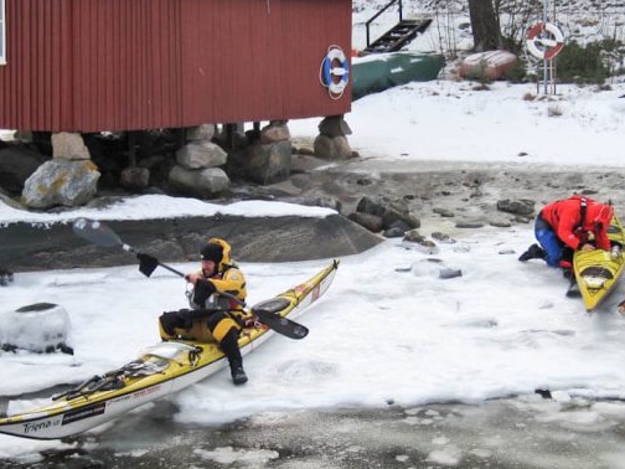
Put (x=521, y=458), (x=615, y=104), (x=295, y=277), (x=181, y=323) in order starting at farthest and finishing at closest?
(x=615, y=104) → (x=295, y=277) → (x=181, y=323) → (x=521, y=458)

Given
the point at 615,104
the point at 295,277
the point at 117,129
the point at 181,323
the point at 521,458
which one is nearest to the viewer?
the point at 521,458

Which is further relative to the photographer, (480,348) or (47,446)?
(480,348)

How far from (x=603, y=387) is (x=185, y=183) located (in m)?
7.96

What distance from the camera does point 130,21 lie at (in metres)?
13.5

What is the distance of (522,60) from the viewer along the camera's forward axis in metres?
24.5

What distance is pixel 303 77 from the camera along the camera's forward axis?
16.9 meters

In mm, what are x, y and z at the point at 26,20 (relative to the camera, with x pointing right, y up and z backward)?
(-3662, 2742, -13029)

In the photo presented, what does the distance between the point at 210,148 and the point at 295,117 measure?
2765mm

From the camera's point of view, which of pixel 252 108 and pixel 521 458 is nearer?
pixel 521 458

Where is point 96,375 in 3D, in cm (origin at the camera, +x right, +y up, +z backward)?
(-175, -114, -826)

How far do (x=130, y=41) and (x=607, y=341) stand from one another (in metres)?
7.64

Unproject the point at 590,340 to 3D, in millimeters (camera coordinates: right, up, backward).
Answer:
(2477, -943, -8982)

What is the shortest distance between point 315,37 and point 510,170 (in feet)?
13.1

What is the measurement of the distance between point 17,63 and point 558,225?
23.5ft

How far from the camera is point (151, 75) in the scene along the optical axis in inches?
544

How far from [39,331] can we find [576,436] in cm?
466

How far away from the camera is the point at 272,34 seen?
1601 centimetres

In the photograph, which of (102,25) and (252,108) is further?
(252,108)

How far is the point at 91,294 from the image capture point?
10765 mm

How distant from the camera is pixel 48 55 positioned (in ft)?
42.3

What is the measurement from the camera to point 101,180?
14.7 metres

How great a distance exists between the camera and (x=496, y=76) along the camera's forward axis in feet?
76.3
